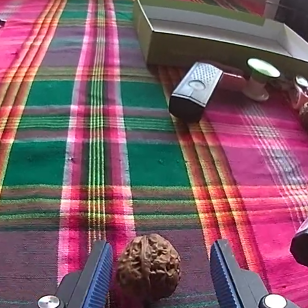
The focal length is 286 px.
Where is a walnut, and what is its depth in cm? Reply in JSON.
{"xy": [148, 266], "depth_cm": 11.0}
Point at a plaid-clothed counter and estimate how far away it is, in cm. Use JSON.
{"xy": [87, 147], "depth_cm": 17.8}
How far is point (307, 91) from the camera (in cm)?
26.3
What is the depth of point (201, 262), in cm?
14.0
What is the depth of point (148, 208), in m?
0.156
